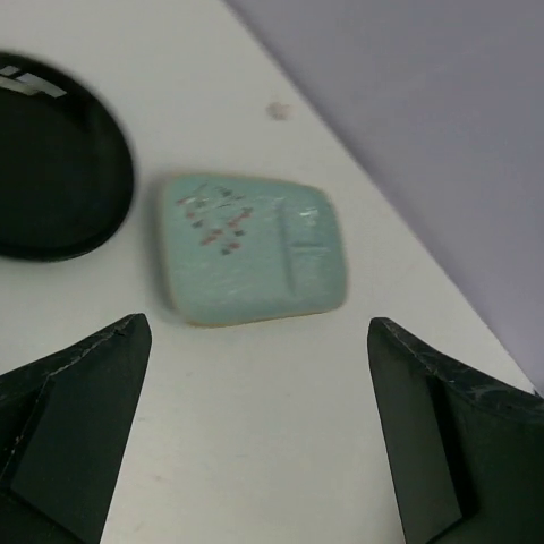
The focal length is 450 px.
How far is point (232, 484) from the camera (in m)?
0.380
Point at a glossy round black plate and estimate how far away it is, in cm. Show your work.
Position in the image: (25, 163)
Opposite edges: (26, 58), (26, 257)
Span in pixels = 257 − 58 = 199 px
Actual span ≈ 14.3 cm
Distance from the camera = focal length × actual span / span in pixels = 450 × 14.3 / 199 = 32.3 cm
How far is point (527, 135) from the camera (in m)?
0.473
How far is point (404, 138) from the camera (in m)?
0.537
